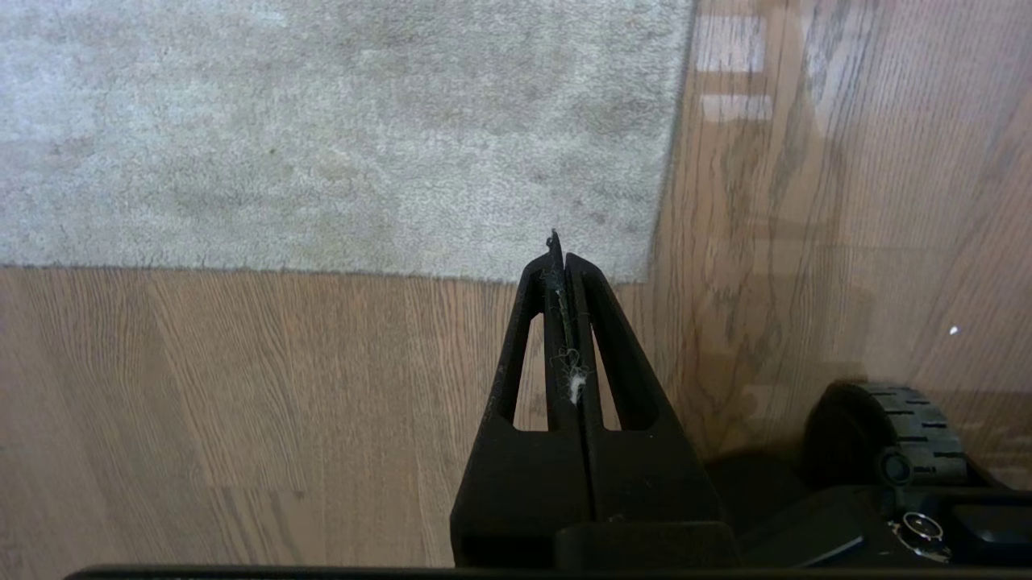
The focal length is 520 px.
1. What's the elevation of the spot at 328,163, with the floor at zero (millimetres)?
About 15 mm
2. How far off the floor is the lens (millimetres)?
About 466 mm
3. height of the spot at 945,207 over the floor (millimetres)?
About 0 mm
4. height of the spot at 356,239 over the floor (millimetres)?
About 16 mm
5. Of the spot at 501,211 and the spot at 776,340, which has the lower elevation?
The spot at 776,340
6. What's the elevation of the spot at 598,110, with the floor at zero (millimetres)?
About 17 mm
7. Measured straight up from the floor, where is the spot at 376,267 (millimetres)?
About 17 mm
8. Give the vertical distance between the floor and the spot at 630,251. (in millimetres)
About 18 mm
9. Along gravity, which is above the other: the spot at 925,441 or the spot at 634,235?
The spot at 925,441
